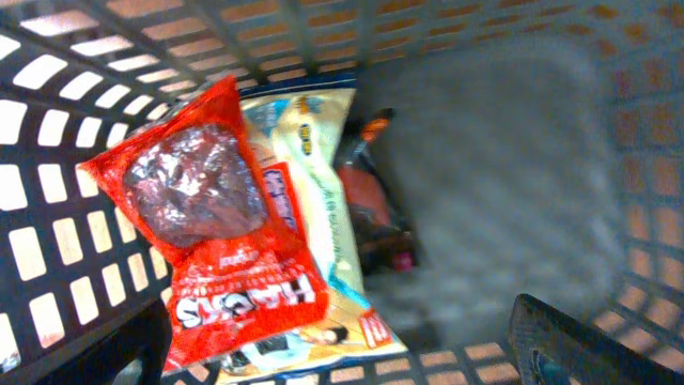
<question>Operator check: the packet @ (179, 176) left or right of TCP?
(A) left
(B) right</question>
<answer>(A) left</answer>
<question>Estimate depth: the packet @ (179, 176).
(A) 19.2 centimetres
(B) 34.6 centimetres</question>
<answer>(A) 19.2 centimetres</answer>
